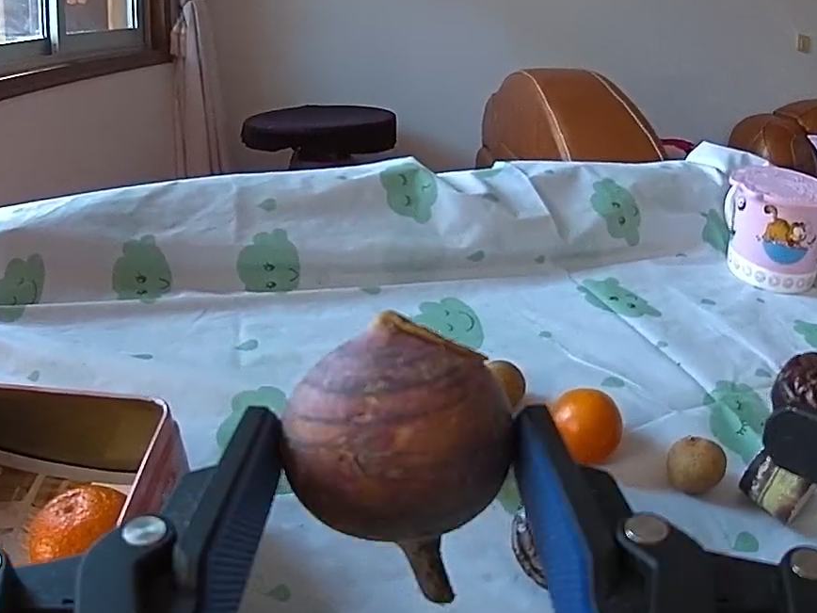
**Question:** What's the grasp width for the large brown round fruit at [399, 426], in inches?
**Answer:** approximately 1.8 in

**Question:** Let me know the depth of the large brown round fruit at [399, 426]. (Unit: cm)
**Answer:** approximately 10.1 cm

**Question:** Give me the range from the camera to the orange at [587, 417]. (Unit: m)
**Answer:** approximately 0.230 m

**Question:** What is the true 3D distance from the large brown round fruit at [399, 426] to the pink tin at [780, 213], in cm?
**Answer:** approximately 40.8 cm

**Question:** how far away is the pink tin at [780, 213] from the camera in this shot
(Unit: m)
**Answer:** approximately 0.372 m

